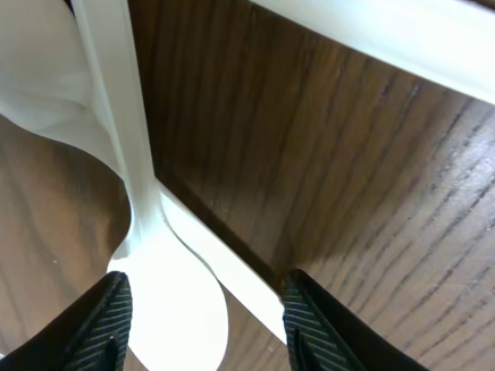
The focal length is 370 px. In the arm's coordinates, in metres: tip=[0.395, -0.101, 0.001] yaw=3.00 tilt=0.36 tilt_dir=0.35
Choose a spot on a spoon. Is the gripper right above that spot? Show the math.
Spoon: at (57, 82)
Going straight down, the gripper lands at: (214, 263)
Error right in the image ≈ -0.037 m
Error up in the image ≈ 0.050 m
Image right, in the arm's axes = (cos(yaw), sin(yaw)) = (cos(3.00), sin(3.00)) = (-0.990, 0.141)
Image up, in the arm's axes = (-sin(yaw), cos(yaw)) = (-0.141, -0.990)
Move = error right × image right + error up × image up = -0.037 × (-0.990, 0.141) + 0.050 × (-0.141, -0.990) = (0.030, -0.055) m
Goal = tip + move = (0.395, -0.101) + (0.030, -0.055) = (0.425, -0.156) m
Length of the move = √(0.030² + (-0.055)²) = 0.063 m
Lined up (within 0.02 m)? 0.063 ≥ 0.02, so no
